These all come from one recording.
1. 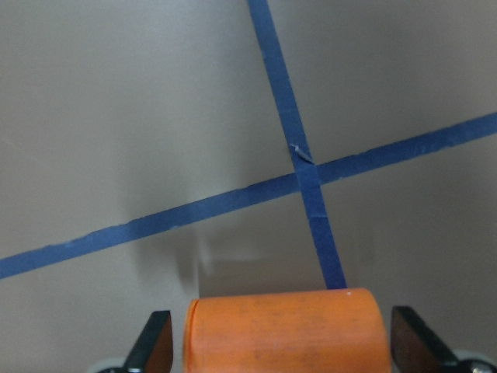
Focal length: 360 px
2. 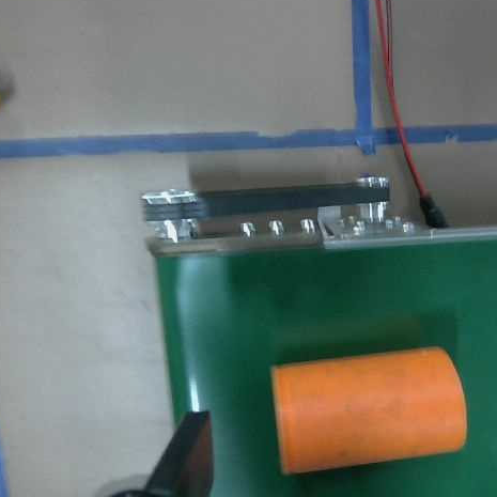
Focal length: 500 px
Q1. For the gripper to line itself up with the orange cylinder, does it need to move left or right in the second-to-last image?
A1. right

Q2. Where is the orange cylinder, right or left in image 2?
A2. right

